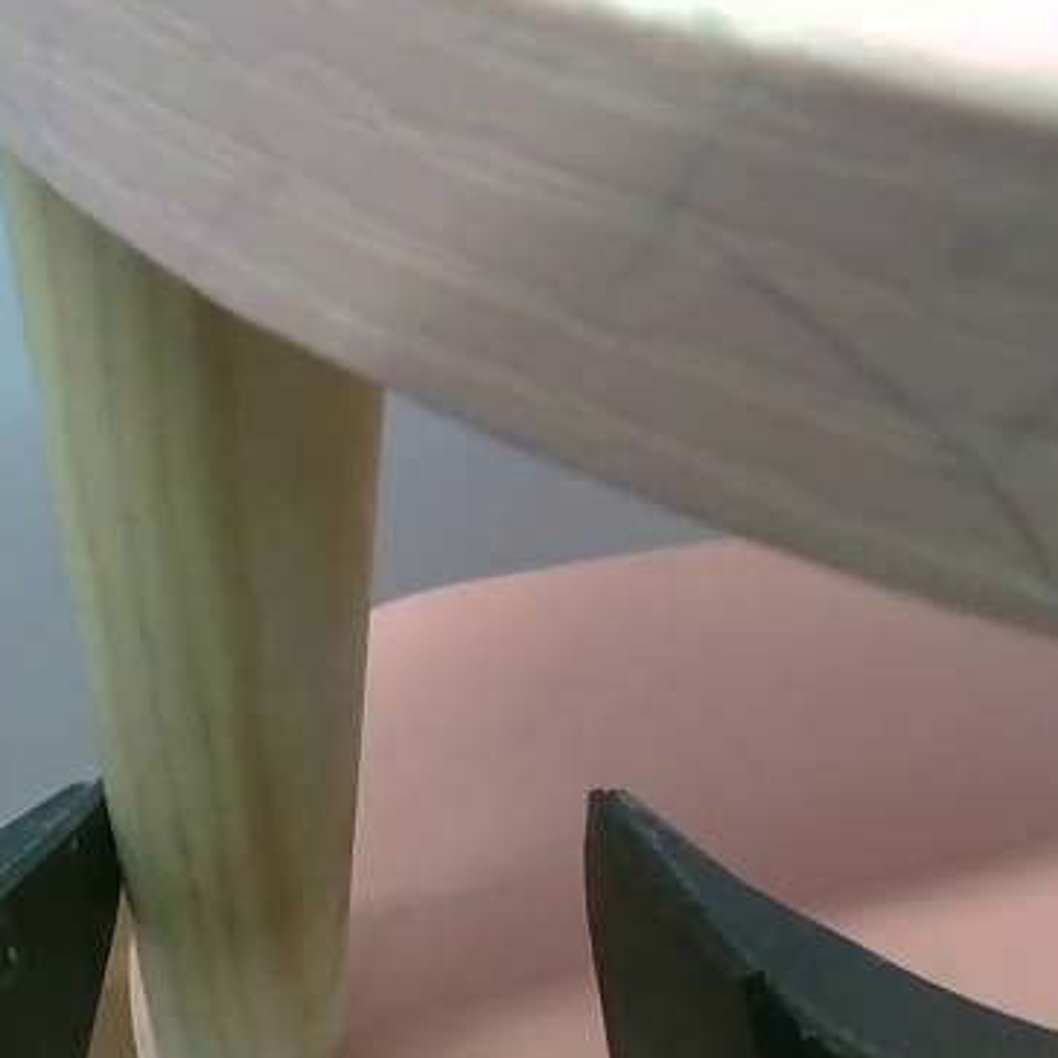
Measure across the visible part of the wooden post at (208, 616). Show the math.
Actual span ≈ 2.6 cm
Edges: (89, 638), (367, 588)
Span in pixels = √((367 − 89)² + (638 − 588)²) = 282 px
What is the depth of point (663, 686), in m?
0.236
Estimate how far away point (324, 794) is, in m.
0.123
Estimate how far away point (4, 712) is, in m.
0.385
